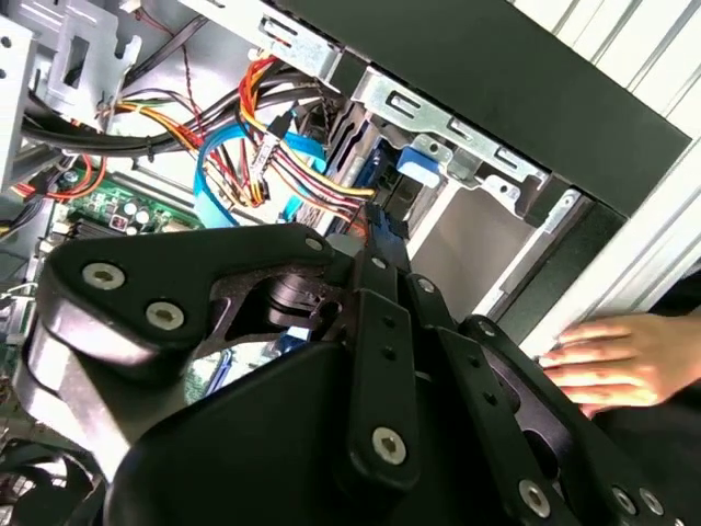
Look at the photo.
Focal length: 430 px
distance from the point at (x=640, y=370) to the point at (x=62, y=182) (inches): 19.9
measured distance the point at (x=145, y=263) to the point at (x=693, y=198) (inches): 18.0
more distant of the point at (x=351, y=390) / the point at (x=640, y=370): point at (x=640, y=370)
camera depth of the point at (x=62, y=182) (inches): 11.7
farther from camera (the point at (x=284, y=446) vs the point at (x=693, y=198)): point at (x=693, y=198)
